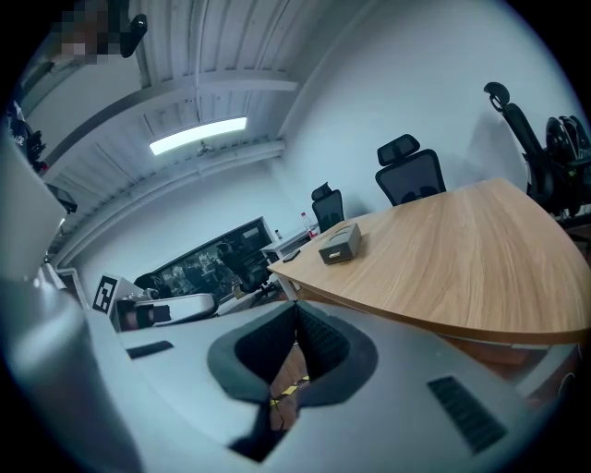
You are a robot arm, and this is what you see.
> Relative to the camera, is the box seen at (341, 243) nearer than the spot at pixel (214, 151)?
yes
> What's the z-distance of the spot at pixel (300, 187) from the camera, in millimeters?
2793
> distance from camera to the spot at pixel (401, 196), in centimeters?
92.5
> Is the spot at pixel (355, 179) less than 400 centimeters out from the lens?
yes
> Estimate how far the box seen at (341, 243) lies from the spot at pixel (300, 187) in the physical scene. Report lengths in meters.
2.530
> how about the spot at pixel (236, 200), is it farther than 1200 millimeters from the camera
yes
